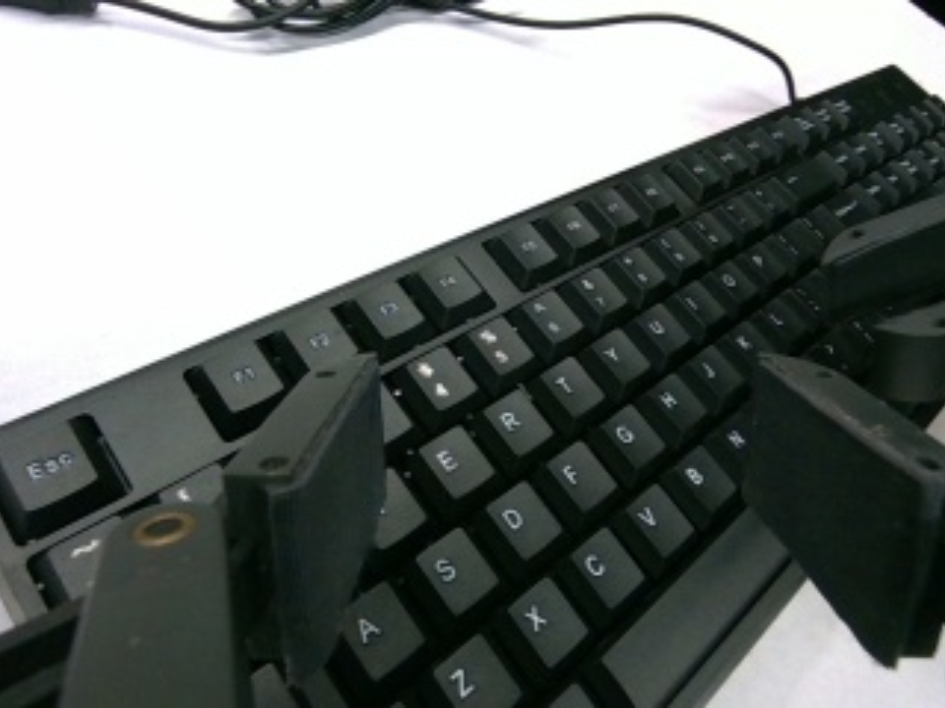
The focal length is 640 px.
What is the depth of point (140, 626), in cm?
5.3
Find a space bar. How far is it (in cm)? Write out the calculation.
Location: (660, 653)
Edge pixels: (666, 595), (717, 643)
Apparent size = sqrt((717 - 666)^2 + (643 - 595)^2) = 70 px
Actual size ≈ 1.6 cm
Depth = focal length * actual size / apparent size = 640 * 1.6 / 70 = 14.6 cm
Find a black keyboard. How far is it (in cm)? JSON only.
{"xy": [580, 579], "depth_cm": 13.9}
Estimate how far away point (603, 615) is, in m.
0.138
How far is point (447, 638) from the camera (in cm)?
12.7
